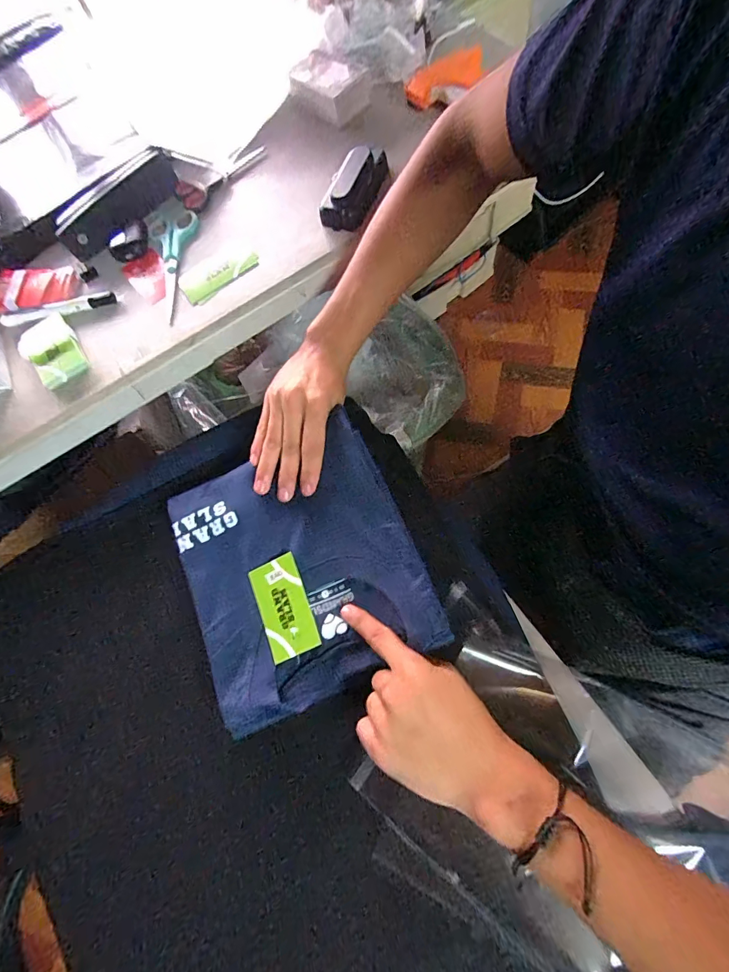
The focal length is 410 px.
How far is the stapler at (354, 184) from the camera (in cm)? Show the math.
Edge pixels: (375, 148), (333, 231)
True span parallel to the image plane ≈ 10.8 cm
Apparent span = √((375 − 333)² + (231 − 148)²) = 93 px
Distance from the camera = focal length × true span ÷ apparent span = 410 × 10.8 ÷ 93 = 47.6 cm
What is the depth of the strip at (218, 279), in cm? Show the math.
Edge pixels: (185, 298), (255, 251)
True span parallel to the image plane ≈ 9.7 cm
Apparent span = √((255 − 185)² + (298 − 251)²) = 84 px
Distance from the camera = focal length × true span ÷ apparent span = 410 × 9.7 ÷ 84 = 47.3 cm
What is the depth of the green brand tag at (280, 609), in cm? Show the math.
Edge pixels: (268, 561), (301, 656)
True span parallel to the image plane ≈ 9.5 cm
Apparent span = √((301 − 268)² + (656 − 561)²) = 101 px
Distance from the camera = focal length × true span ÷ apparent span = 410 × 9.5 ÷ 101 = 38.6 cm
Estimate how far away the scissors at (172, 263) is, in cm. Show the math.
Edge pixels: (196, 213), (166, 319)
True span parallel to the image plane ≈ 13.2 cm
Apparent span = √((196 − 166)² + (319 − 213)²) = 110 px
Distance from the camera = focal length × true span ÷ apparent span = 410 × 13.2 ÷ 110 = 49.2 cm
